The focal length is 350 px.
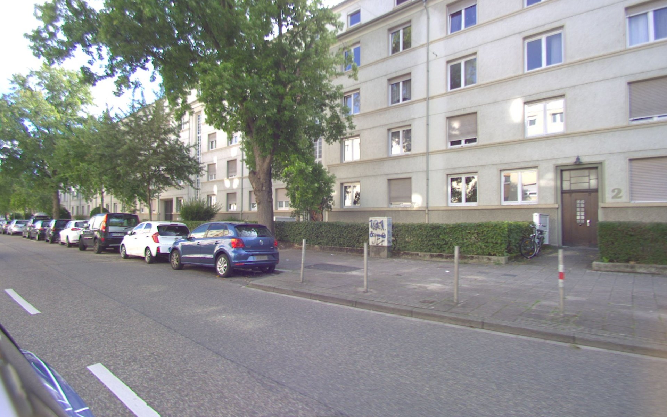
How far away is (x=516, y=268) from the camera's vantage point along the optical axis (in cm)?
911

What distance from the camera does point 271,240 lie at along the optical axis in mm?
9498

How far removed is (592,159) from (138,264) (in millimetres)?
18051

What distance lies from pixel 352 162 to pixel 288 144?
737cm

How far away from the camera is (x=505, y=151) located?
54.5ft

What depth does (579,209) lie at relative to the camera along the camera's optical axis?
1496 cm

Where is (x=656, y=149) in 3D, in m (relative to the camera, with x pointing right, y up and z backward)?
(12.41, 2.13, -13.13)

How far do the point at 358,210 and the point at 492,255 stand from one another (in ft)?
40.9

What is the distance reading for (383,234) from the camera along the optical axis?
12.0 m

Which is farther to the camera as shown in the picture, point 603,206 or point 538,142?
point 538,142

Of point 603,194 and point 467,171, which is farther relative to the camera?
point 467,171

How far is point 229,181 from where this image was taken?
32151mm

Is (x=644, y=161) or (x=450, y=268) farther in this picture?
(x=644, y=161)

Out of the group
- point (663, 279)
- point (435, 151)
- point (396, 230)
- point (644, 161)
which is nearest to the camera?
point (663, 279)

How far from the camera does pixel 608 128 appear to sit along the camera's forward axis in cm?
1402

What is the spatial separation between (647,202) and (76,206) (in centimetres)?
8175

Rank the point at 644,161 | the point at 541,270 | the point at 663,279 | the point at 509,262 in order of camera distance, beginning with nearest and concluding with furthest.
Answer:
the point at 663,279, the point at 541,270, the point at 509,262, the point at 644,161

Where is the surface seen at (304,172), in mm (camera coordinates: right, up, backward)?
(-1027, 1455, -14947)

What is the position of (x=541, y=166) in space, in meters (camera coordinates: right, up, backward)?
(9.61, 1.76, -15.63)

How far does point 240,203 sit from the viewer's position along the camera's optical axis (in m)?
31.0

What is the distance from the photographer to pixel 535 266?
9.15 metres

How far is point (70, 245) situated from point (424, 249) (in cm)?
1869

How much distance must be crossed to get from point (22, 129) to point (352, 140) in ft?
146
